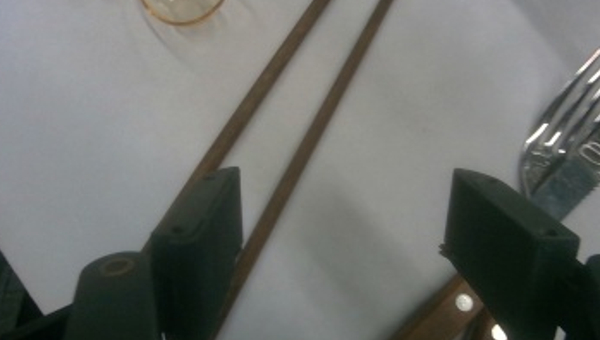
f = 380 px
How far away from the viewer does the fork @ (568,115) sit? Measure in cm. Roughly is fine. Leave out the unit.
15
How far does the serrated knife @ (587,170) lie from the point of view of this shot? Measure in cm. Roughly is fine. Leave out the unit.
14
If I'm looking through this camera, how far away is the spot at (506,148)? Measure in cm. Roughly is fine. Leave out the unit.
15
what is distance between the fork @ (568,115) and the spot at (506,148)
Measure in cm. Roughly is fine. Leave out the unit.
3
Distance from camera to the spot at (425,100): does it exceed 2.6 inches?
Yes.
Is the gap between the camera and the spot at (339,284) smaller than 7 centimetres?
No.
